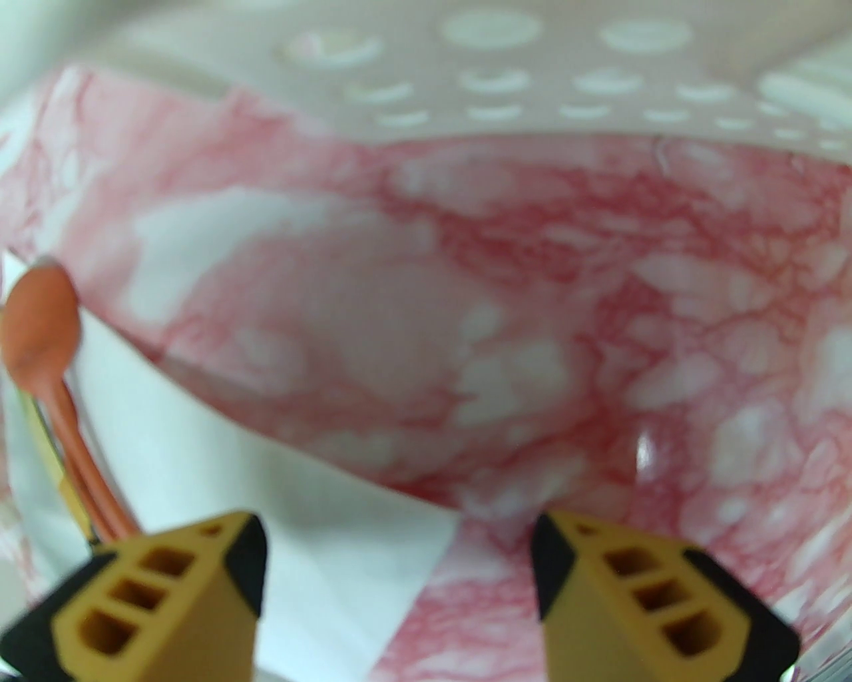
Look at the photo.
(1) Sideways move to line up with the spoon near x=40, y=326, please.
Solution: Left: 11.7 cm
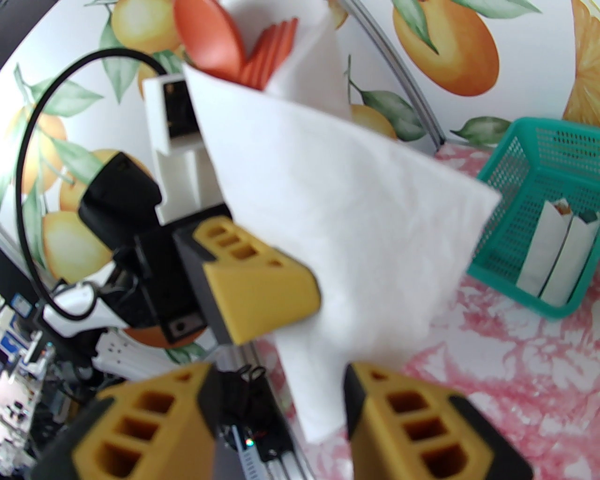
(2) Sideways move to line up with the orange fork near x=274, y=47, please.
Solution: Left: 0.5 cm
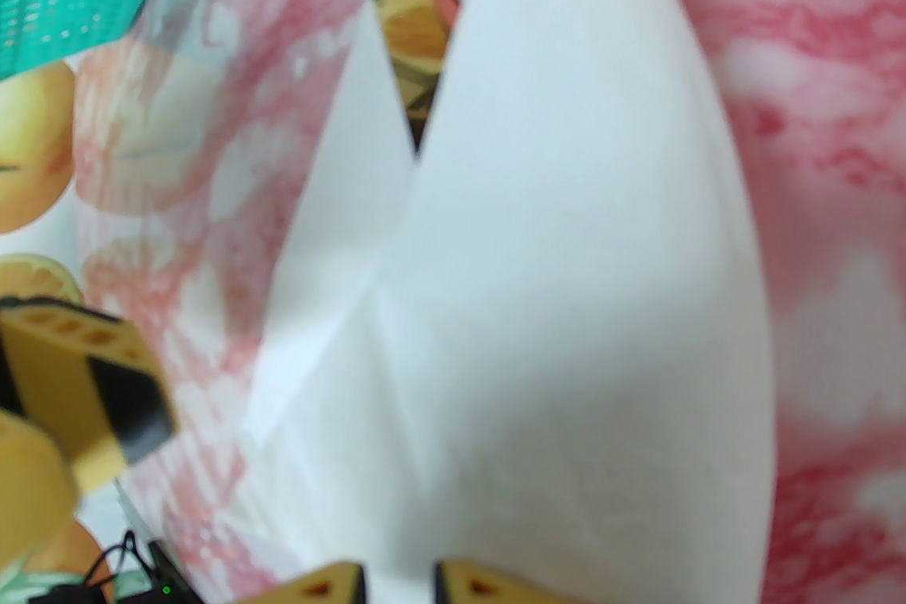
(3) Sideways move to line up with the napkin near x=560, y=342, please.
Solution: Right: 2.1 cm
